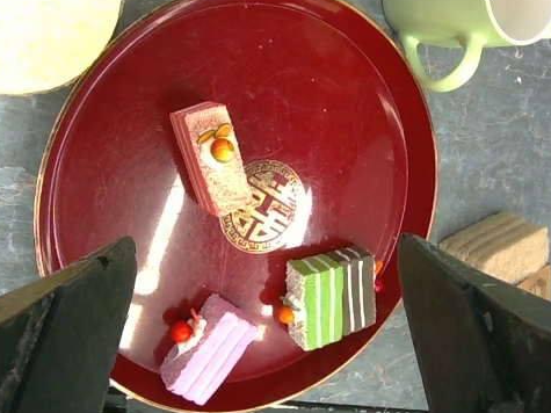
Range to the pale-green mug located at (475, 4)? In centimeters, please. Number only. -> 26.9
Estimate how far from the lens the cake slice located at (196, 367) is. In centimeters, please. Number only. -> 30.2
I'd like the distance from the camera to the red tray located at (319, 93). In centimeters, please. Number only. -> 33.7
